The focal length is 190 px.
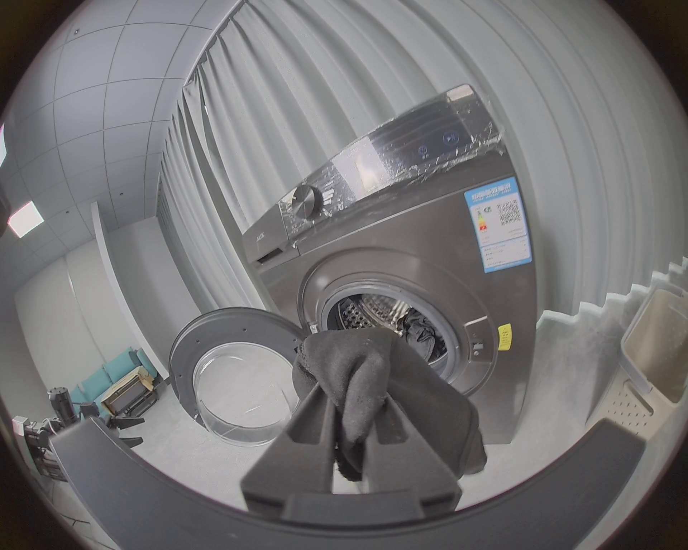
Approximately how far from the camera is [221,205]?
1.270 meters

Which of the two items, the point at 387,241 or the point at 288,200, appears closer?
the point at 387,241

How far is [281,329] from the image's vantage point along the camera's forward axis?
0.444 meters

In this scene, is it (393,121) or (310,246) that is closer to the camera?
(393,121)

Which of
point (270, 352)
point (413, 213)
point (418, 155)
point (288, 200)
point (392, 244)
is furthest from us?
point (270, 352)

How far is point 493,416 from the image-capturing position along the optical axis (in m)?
0.300

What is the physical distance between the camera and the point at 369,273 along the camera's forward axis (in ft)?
1.091

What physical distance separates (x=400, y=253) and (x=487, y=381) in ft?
1.028

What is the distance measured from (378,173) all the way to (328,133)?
2.407 feet

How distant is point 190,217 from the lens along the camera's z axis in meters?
1.582

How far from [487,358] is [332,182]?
40.4 cm

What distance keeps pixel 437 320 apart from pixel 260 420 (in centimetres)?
57.1

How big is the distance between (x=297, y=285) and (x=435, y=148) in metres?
0.383

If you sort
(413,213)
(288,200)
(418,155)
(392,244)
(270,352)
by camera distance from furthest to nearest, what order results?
(270,352)
(288,200)
(392,244)
(413,213)
(418,155)

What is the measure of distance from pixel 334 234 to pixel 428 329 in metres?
0.382

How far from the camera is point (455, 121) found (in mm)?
159

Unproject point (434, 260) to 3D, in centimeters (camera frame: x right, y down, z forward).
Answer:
(12.9, -2.0, 25.2)

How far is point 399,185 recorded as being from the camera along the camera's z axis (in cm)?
22.6

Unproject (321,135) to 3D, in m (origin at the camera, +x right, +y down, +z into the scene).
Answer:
(-0.113, -0.672, 0.772)

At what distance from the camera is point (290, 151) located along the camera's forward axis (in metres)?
0.889

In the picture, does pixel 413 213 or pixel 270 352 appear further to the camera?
pixel 270 352

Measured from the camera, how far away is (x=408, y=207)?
237mm

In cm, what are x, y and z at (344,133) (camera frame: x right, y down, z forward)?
(-0.3, -65.8, 74.4)
